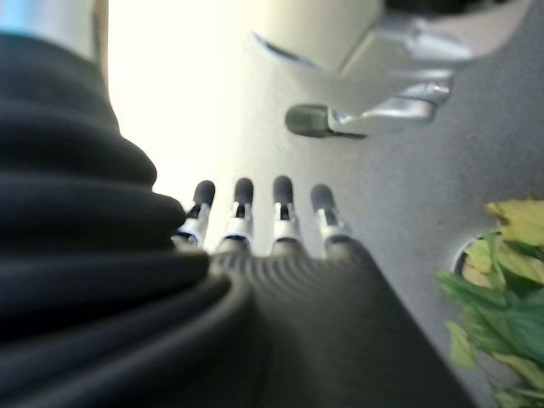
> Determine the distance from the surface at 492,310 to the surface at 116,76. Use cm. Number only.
73.7
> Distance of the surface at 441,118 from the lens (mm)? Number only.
521
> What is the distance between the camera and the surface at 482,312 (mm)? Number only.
362
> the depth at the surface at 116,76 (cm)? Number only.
50.4
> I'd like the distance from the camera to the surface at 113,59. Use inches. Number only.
19.7
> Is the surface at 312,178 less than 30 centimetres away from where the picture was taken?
No.
